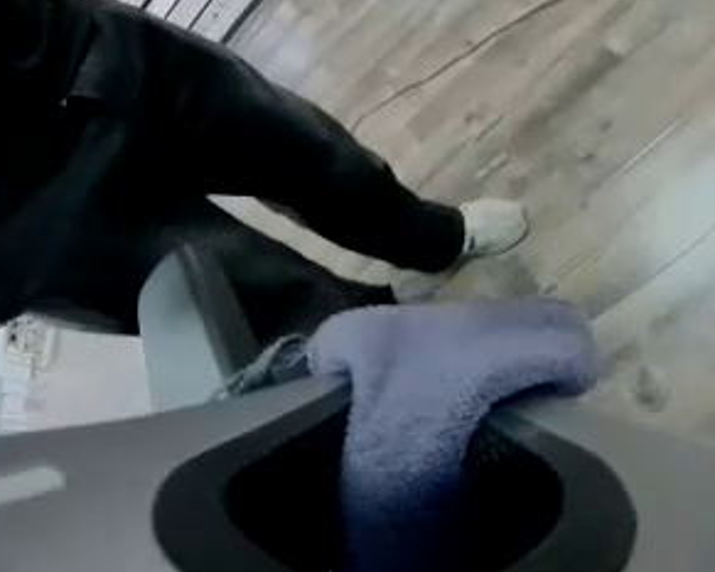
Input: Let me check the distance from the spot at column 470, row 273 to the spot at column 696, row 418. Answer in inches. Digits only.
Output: 20.7
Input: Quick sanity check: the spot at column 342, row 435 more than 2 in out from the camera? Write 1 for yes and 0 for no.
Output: 1
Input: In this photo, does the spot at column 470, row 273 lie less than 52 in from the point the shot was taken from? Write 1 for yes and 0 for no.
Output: 1
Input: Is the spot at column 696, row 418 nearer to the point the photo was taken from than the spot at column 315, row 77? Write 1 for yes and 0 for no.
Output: 1
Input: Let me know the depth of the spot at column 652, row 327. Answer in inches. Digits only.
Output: 21.4
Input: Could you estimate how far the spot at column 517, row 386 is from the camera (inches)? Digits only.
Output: 3.4
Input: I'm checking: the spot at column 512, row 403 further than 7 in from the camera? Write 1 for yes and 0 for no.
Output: 0
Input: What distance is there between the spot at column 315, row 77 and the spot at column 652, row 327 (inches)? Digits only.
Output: 56.4
